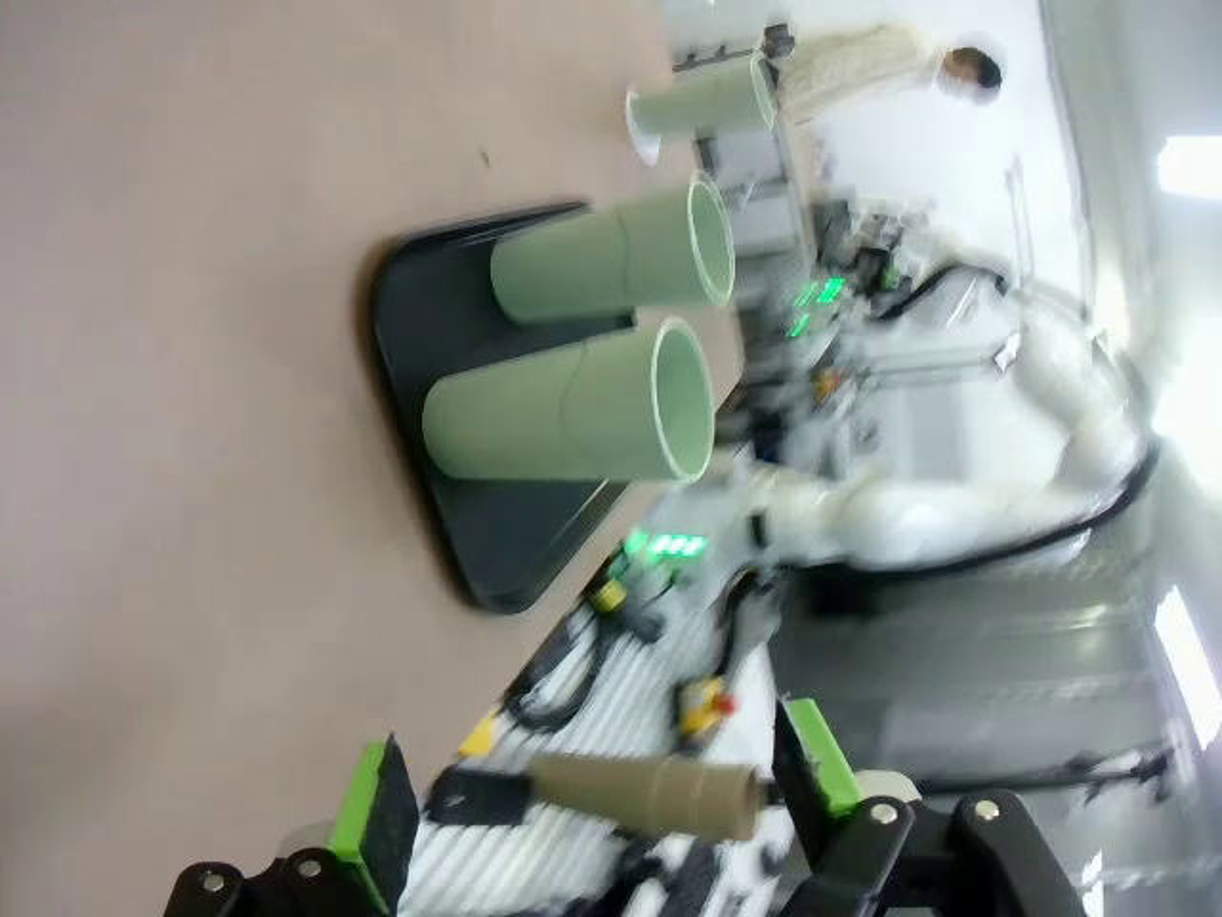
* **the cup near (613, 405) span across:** 6.9 centimeters.
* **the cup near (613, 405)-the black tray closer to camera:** The cup.
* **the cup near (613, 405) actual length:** 16.2 centimeters.
